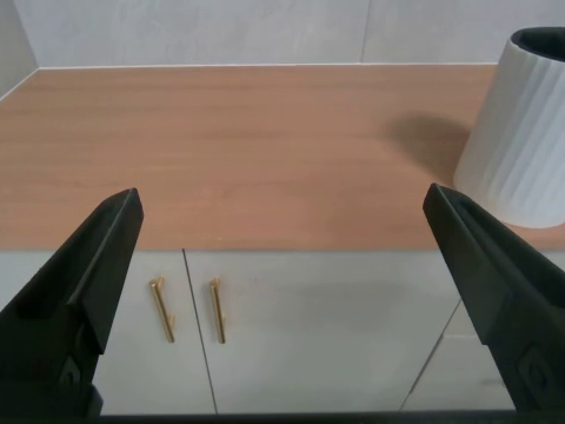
Need depth of the holder at x=557, y=130 from the camera. Round it. Tell me briefly. Answer: Maybe 42 centimeters.
Depth-wise, which is further back, the spot at x=472, y=33 or the spot at x=323, y=332? Answer in a sentence. Answer: The spot at x=472, y=33 is deeper.
Who's closer to the camera, the spot at x=274, y=121 or the spot at x=33, y=193? Tell me briefly. Answer: Closer: the spot at x=33, y=193
For this image, determine the depth of the spot at x=225, y=201. Round it. Tell me briefly. Answer: Approximately 52 centimeters.
I need to know if the spot at x=354, y=185 is closer than 30 centimeters to the camera. Answer: nope
For this image, determine the depth of the spot at x=487, y=186. Round it. Answer in a sentence. Answer: The camera is 49 centimeters from the spot at x=487, y=186.
